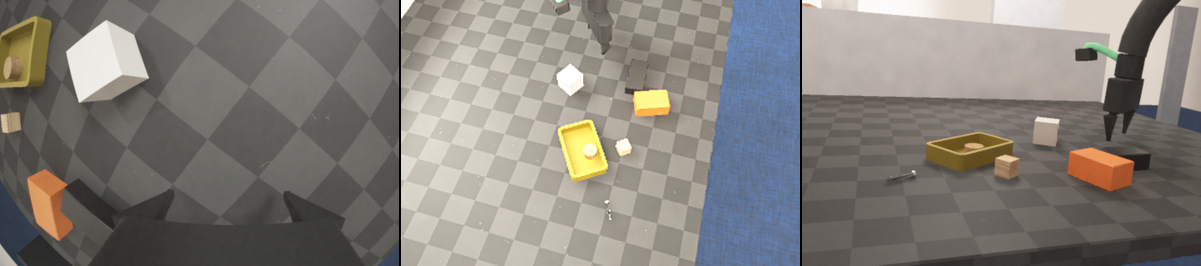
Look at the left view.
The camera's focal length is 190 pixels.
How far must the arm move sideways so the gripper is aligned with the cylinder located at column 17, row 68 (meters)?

Left by 0.266 meters

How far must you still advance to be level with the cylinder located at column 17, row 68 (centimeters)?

1.0 centimeters

